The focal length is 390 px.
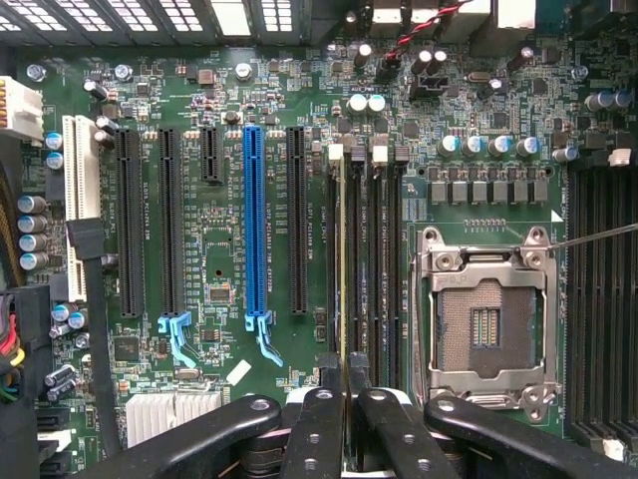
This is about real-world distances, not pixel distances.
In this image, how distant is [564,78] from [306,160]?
141 mm

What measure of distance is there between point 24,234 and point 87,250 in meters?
0.042

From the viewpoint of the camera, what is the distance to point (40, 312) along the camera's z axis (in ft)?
0.612

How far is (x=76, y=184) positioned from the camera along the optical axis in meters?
0.182

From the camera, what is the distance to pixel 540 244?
0.666 ft

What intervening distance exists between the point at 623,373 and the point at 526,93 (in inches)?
6.16

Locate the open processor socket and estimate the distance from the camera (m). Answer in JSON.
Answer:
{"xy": [487, 320], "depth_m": 0.203}

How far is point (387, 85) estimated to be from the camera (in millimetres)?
199

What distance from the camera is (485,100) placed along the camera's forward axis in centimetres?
20.1

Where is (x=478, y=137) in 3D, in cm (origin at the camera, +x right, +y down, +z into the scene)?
(7.9, -5.3, 19.4)

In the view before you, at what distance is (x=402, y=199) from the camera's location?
200 millimetres

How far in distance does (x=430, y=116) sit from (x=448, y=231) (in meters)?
0.059

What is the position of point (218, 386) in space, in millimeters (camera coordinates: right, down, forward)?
(-51, 73, 201)

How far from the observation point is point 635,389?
0.206 meters

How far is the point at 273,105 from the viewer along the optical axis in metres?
0.197
